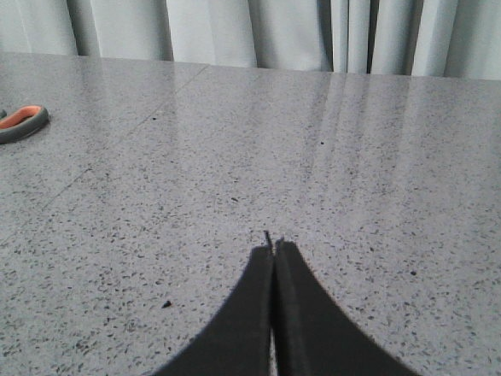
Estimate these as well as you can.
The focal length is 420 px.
How much approach distance remains between the fingertips and the scissors at pixel (29, 119)? Tell me briefly. Answer: 11.4 in in the pointing direction.
In this picture, the scissors at pixel (29, 119) is left of the gripper or right? Answer in a sentence. Answer: For the scissors at pixel (29, 119), it's left.
